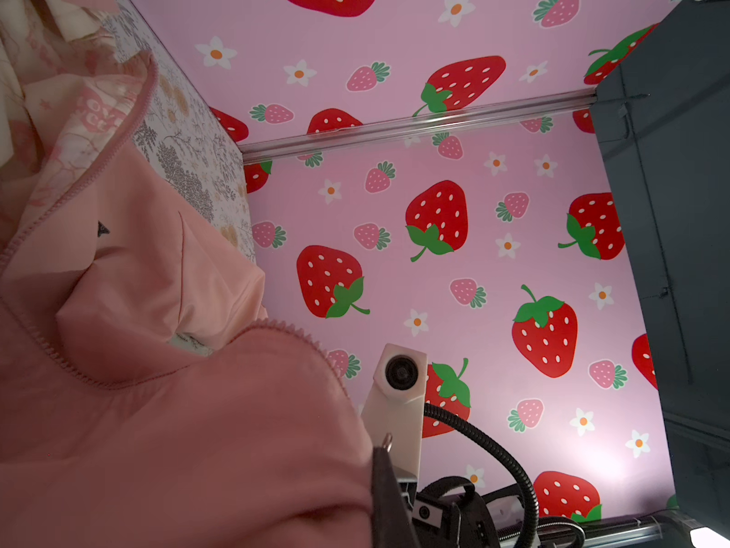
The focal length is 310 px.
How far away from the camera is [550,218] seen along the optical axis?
2.581 ft

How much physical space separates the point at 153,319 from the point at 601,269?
3.037ft

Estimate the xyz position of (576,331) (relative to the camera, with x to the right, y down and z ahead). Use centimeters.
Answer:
(52.7, 13.6, 74.6)

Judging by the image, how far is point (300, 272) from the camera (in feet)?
2.575

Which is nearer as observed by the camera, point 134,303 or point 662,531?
point 134,303

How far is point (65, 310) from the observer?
21.2 cm

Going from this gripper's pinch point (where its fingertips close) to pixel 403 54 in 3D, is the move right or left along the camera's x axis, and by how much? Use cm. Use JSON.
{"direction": "right", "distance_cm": 7.5}

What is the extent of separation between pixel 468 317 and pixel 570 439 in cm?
36.8

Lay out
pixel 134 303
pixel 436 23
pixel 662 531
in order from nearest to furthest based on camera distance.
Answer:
pixel 134 303, pixel 436 23, pixel 662 531

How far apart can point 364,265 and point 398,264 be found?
0.287 feet

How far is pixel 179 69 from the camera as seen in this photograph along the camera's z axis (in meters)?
0.515

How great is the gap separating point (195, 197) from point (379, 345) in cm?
49.3

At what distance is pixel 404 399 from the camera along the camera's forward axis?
0.180m

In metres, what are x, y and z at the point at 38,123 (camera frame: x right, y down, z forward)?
(-0.237, -0.102, 0.232)

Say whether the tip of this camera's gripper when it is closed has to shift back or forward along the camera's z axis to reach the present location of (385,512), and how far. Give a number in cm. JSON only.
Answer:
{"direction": "back", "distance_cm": 2.4}

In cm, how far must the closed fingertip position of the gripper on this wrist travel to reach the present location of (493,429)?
77.3

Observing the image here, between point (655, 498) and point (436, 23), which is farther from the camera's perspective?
point (655, 498)

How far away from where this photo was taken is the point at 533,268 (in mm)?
771

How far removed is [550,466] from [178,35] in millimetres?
1100

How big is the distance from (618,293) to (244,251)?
2.953 feet

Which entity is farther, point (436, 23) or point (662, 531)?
point (662, 531)

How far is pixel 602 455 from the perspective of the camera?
2.346 feet

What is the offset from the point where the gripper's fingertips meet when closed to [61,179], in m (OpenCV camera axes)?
(-0.191, -0.110, 0.106)

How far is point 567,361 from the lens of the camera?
2.423ft

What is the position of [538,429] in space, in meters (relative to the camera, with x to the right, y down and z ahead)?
(0.425, 0.357, 0.726)

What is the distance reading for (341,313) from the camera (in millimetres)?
770

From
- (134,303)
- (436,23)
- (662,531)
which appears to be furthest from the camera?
(662,531)
